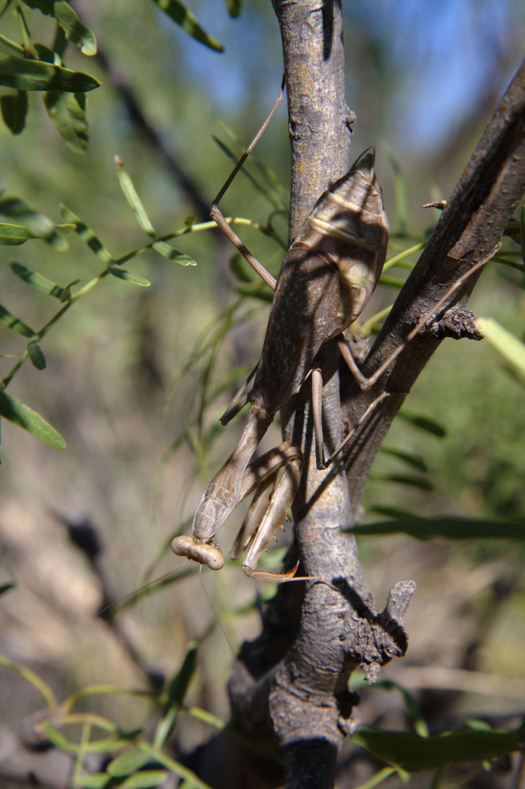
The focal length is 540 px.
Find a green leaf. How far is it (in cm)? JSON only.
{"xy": [177, 694], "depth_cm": 8.3}
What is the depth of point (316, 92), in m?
0.054
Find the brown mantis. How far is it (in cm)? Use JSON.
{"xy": [290, 356], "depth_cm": 6.6}
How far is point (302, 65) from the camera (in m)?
0.053
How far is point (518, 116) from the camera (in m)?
0.040
